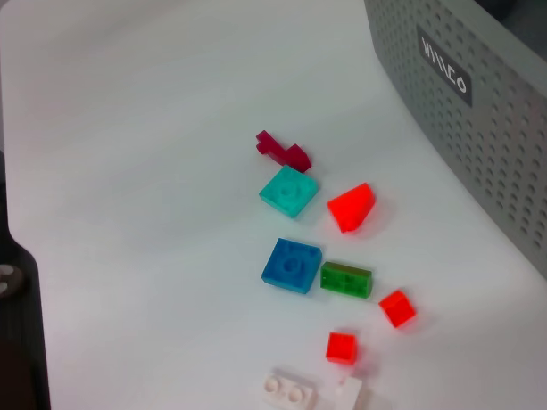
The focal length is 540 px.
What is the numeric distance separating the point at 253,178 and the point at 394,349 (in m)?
0.173

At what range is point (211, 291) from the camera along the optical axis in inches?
14.89

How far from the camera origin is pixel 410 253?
350 millimetres

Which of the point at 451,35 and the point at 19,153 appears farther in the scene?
the point at 19,153

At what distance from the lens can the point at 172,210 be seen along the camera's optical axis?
43.0 cm

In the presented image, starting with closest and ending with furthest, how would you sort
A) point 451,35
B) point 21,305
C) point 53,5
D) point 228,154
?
point 451,35
point 228,154
point 53,5
point 21,305

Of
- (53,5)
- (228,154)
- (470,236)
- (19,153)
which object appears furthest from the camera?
(53,5)

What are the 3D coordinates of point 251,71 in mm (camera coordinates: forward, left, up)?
(495, 20, 122)

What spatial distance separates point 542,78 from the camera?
0.202m

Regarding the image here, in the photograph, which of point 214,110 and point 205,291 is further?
point 214,110

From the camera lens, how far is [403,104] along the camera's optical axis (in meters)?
0.418

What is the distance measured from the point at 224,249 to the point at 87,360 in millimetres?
121

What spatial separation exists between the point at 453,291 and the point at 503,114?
120mm

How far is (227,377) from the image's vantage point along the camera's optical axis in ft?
1.119

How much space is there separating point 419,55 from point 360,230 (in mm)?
120

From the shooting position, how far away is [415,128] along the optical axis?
1.321 feet

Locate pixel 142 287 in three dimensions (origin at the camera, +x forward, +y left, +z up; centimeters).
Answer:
(39.8, 9.6, -6.0)

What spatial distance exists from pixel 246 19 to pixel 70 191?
0.238 meters

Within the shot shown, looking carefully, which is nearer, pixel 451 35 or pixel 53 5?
pixel 451 35

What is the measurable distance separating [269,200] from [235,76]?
0.518 ft

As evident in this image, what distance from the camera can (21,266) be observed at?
1520 mm

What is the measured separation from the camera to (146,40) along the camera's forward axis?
57.1cm

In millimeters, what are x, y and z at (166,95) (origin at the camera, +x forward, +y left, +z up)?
(512, 101, 103)
